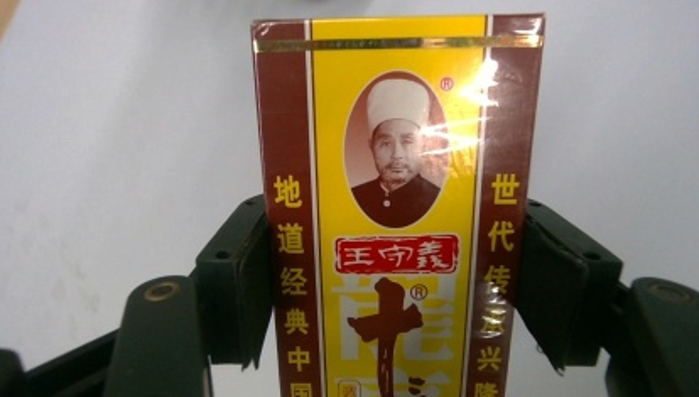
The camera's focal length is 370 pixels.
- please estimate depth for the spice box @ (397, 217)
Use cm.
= 8.3
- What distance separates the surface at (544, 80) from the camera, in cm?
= 16.9
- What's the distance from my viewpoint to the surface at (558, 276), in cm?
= 7.4
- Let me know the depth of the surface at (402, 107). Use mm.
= 77
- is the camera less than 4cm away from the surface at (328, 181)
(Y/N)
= N
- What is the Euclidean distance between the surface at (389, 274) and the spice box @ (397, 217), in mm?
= 14
